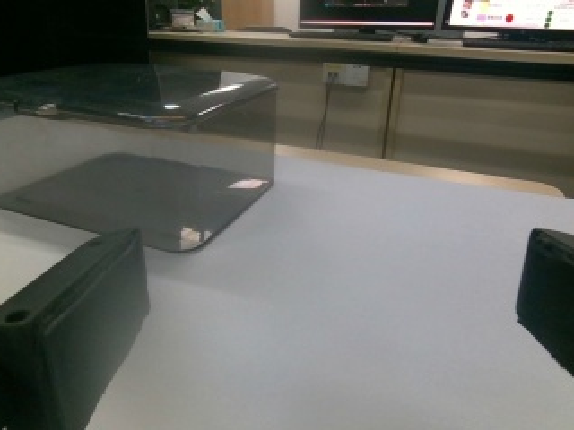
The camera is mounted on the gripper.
Q1. When you look at this photo, can you tell me which of the two, pixel (24, 248) or pixel (397, 326), is positioned farther away from the camera that took it?
A1. pixel (24, 248)

Q2. What is the depth value of pixel (27, 199) in m? A rough figure will do.
A2. 0.33

Q3. What is the true 3D distance from pixel (27, 199) to pixel (397, 326) in m? A rough figure will do.
A3. 0.31

Q4. how far away is pixel (546, 201) from pixel (24, 248)
In m, please. A rough figure will do.
A4. 0.46

Q5. Estimate the camera's range to pixel (325, 129). In m, please. A rough figure will do.
A5. 1.58

Q6. Pixel (83, 36) — depth in m? A rough figure will do.
A6. 1.38

